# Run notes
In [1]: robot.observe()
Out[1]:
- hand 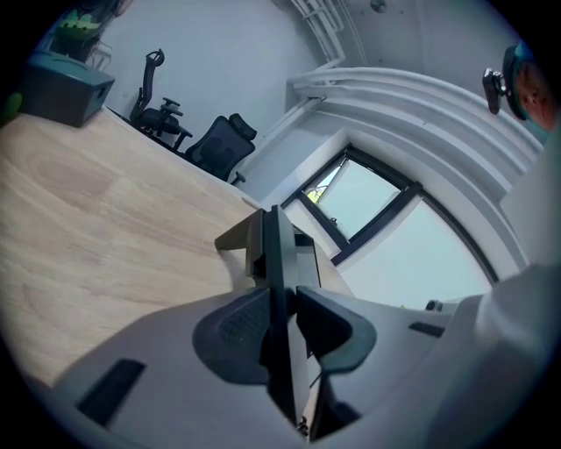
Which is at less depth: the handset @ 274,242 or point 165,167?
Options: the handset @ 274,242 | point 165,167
the handset @ 274,242
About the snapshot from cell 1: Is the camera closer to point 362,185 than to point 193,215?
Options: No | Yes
No
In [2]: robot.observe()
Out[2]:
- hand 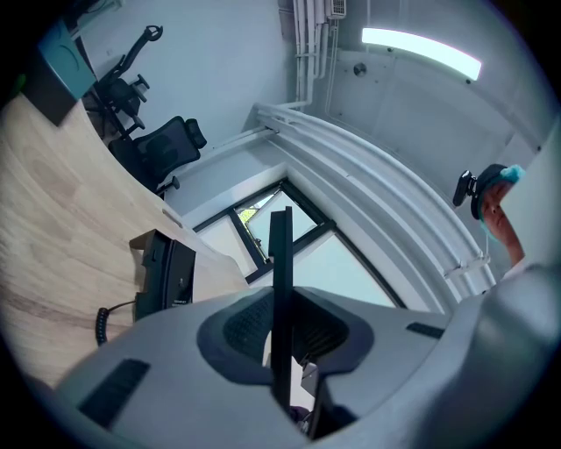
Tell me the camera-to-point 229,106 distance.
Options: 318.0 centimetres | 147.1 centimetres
147.1 centimetres
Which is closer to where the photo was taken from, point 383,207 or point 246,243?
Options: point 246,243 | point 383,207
point 383,207
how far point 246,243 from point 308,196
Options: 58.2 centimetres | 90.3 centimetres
90.3 centimetres
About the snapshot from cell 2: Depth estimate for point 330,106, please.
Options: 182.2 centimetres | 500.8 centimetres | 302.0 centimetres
182.2 centimetres
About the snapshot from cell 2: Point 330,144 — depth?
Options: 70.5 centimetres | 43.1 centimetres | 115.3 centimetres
115.3 centimetres
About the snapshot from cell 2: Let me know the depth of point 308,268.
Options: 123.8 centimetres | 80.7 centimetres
123.8 centimetres
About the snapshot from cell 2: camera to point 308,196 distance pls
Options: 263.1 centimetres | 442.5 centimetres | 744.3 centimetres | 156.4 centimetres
156.4 centimetres
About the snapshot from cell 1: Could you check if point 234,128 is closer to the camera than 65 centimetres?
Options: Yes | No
No
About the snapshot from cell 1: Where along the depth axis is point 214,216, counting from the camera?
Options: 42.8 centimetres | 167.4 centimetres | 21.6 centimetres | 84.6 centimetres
21.6 centimetres
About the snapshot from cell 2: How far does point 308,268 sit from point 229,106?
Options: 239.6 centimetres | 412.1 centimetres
239.6 centimetres
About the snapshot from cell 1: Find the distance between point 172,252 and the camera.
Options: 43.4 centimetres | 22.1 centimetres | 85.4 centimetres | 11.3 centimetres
11.3 centimetres
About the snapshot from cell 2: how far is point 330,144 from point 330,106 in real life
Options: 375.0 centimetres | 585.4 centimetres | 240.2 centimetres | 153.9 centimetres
153.9 centimetres
